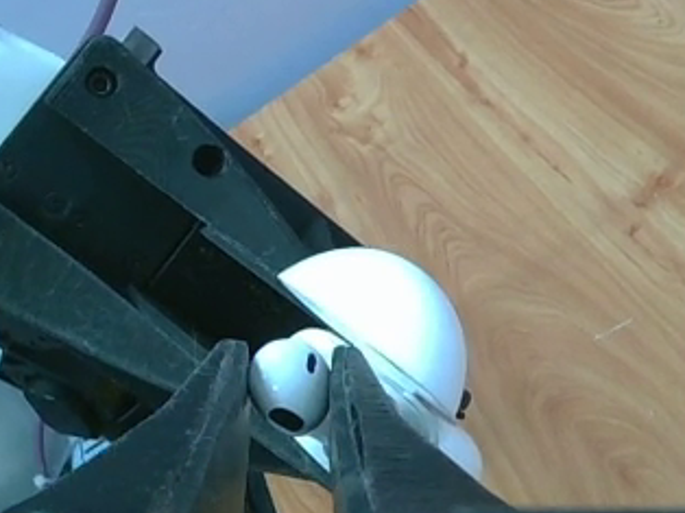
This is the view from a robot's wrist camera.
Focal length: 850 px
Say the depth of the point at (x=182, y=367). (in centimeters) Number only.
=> 18.8
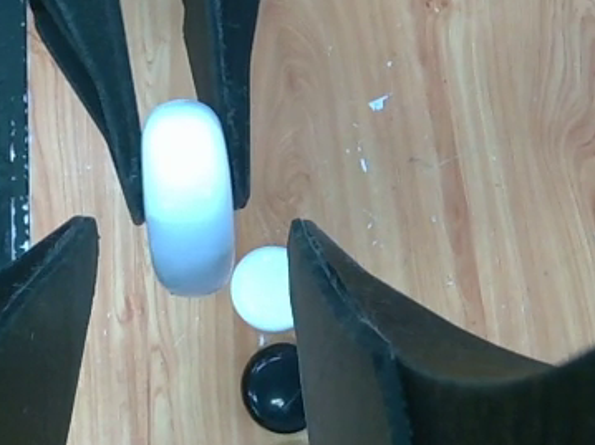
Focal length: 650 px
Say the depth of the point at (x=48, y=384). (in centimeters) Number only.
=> 10.8
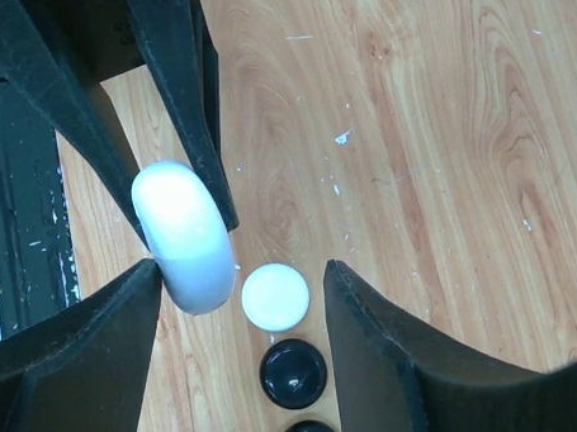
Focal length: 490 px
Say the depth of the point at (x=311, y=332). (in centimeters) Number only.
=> 37.4
